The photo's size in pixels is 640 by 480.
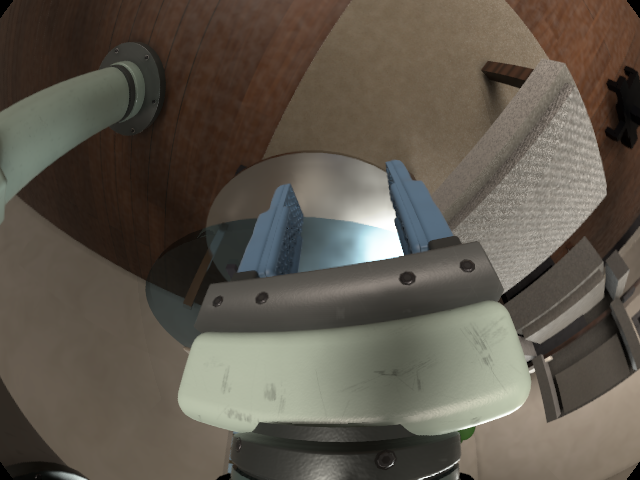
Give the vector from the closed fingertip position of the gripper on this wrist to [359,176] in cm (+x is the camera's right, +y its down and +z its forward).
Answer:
(9.5, -14.4, 48.0)

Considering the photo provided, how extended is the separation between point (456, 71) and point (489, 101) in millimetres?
207

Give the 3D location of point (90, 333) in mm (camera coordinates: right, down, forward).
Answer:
(-1876, 764, 1145)

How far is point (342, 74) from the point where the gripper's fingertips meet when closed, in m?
0.812

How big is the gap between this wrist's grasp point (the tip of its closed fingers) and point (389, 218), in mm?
609

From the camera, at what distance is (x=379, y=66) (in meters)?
0.680

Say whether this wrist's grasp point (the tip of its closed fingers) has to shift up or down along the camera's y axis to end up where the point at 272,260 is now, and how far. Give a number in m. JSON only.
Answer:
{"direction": "down", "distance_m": 0.041}

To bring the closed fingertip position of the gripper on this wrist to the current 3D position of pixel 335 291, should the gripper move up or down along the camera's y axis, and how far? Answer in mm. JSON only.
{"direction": "down", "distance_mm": 47}

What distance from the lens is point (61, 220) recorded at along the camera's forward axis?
128.3 centimetres

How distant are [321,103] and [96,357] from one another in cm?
229.9

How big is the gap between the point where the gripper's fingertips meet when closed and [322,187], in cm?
52.4

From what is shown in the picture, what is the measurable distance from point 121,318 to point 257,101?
1.971 metres

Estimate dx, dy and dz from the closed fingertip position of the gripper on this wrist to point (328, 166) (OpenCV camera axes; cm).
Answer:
(0.9, -16.7, 46.5)

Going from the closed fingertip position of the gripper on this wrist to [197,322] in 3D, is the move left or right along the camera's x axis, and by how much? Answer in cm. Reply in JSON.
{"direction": "left", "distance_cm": 5.6}

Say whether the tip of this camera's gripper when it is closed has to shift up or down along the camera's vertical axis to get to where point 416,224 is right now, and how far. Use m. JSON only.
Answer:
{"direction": "down", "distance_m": 0.026}

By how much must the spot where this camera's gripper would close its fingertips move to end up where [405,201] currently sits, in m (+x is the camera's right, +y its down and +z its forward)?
(0.024, 0.015, -0.050)

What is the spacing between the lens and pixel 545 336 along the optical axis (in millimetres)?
1005

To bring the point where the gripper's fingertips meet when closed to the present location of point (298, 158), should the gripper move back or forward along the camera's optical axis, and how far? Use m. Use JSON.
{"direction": "forward", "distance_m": 0.452}

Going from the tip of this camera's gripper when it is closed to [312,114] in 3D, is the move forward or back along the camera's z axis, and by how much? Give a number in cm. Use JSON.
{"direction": "forward", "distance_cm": 68.1}

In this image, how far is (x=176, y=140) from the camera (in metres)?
0.905
